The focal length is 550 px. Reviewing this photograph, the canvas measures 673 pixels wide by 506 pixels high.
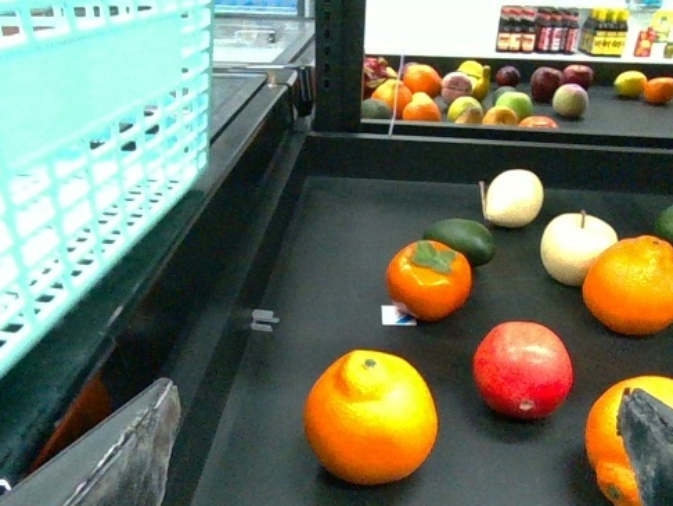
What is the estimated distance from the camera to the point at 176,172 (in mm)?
421

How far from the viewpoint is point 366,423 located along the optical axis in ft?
1.258

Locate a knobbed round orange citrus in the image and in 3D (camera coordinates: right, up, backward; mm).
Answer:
(370, 417), at (24, -117, -384)

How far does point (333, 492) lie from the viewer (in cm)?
40.9

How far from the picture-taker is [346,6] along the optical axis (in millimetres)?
843

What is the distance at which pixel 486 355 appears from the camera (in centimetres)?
47.3

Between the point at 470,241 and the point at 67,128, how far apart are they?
507mm

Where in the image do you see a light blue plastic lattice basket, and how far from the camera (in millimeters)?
(46, 155), 251 millimeters

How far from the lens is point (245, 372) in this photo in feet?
1.750

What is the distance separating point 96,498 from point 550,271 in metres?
0.692

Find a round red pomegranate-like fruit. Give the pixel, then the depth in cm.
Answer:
(525,368), 44.9 cm

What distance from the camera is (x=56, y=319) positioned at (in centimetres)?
26.9

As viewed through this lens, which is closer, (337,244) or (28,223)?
(28,223)

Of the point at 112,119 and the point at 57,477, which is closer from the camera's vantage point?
the point at 57,477

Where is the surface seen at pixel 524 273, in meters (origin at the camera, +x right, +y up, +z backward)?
(0.245, -0.027, -0.714)

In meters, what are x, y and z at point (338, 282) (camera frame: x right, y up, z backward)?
(0.003, -0.037, -0.695)

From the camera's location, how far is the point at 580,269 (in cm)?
65.2

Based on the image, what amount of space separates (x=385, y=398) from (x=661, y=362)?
0.343m

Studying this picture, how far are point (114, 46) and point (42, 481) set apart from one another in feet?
0.934

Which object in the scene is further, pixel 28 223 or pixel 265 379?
pixel 265 379
